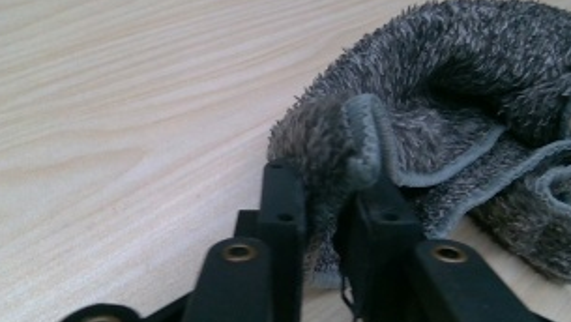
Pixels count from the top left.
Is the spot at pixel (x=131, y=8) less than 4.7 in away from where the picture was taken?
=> No.
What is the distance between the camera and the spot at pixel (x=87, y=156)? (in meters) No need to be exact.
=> Close to 0.17 m.
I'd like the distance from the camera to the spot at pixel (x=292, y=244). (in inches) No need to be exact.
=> The camera is 3 in from the spot at pixel (x=292, y=244).
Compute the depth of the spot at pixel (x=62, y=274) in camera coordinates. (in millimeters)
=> It's roughly 138 mm from the lens.
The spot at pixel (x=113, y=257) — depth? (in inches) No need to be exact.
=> Estimated at 6 in.
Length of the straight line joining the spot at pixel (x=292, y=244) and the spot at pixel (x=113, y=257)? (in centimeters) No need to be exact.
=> Somewhere around 9 cm.
